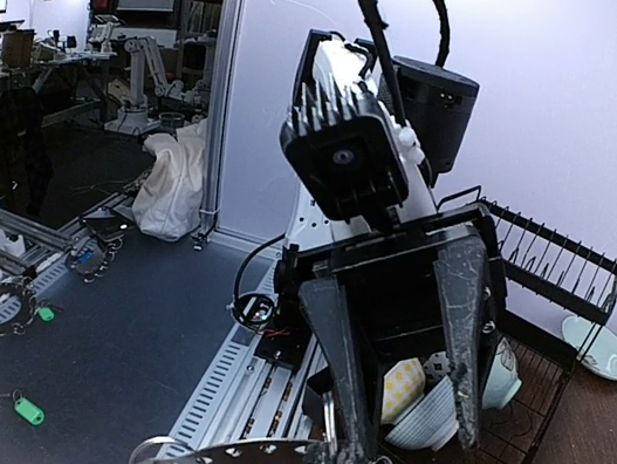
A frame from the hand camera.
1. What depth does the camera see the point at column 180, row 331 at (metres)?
It's roughly 0.569 m from the lens.
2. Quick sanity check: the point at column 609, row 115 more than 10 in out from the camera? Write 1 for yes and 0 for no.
1
